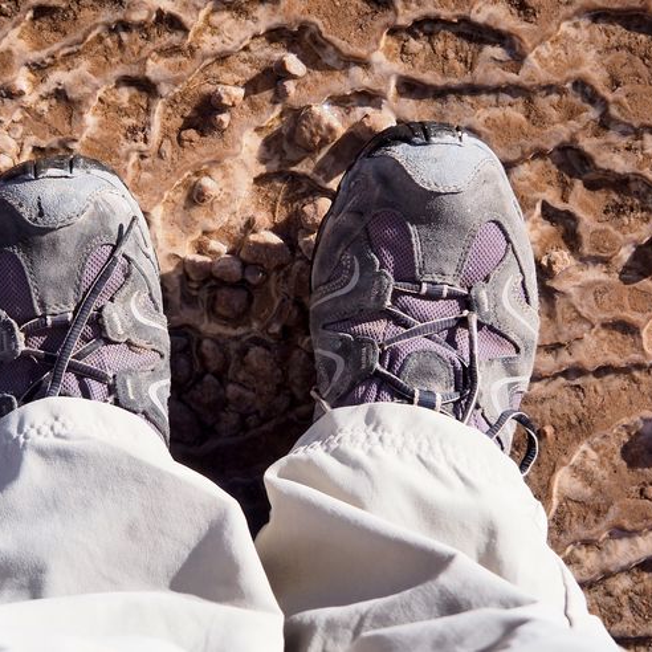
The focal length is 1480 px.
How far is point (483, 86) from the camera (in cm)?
73.7
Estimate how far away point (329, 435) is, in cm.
61.5
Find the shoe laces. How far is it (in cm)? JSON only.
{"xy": [453, 398], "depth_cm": 65.9}
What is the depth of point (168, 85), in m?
0.723
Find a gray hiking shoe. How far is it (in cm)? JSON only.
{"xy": [427, 284], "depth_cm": 68.6}
